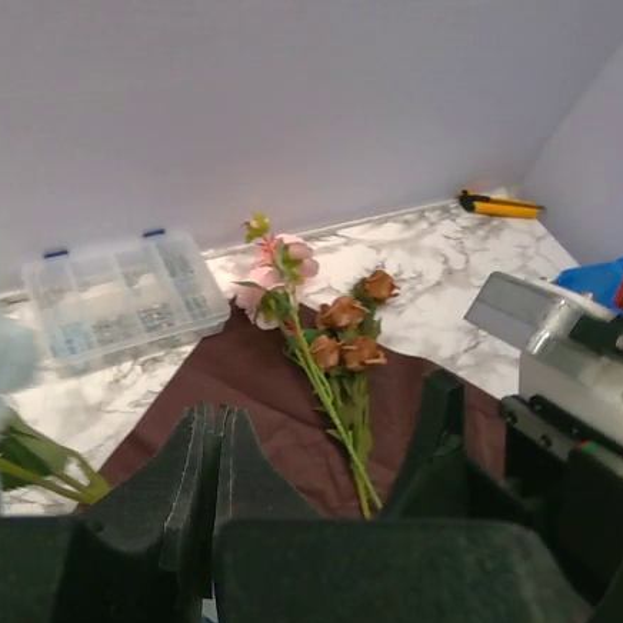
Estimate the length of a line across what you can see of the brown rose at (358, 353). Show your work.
Actual span ≈ 4.2 cm
Edges: (343, 357), (379, 348)
Span in the image = √((379 − 343)² + (357 − 348)²) = 37 px
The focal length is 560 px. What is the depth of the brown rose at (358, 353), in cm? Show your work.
Depth = focal length × actual span / span in the image = 560 × 4.2 / 37 = 63.6 cm
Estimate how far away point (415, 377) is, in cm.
67.3
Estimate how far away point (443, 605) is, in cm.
3.0
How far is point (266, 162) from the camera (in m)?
0.657
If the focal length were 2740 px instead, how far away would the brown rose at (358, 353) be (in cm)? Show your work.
Depth = focal length × actual span / span in the image = 2740 × 4.2 / 37 = 311.0 cm
